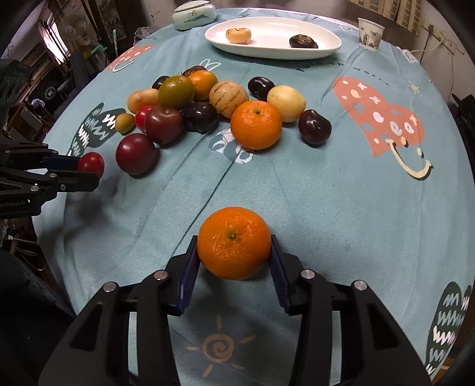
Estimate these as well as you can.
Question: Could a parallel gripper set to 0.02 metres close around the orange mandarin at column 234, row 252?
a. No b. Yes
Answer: a.

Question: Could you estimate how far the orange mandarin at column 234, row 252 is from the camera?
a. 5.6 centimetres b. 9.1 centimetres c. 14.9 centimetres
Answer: b.

